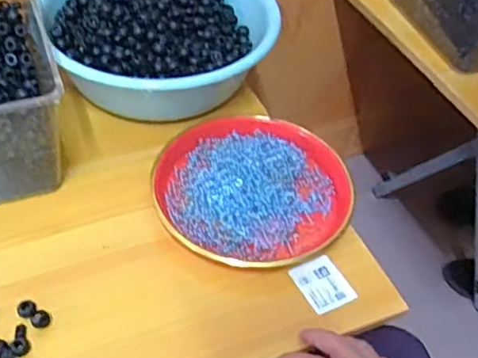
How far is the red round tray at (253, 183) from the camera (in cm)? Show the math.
Opposite edges: (152, 192), (354, 192)
True size ≈ 22.9 cm
Size in pixels = 354 − 152 = 202 px
Focal length ≈ 570 px
Distance from the camera = focal length × true size / size in pixels = 570 × 22.9 / 202 = 64.6 cm
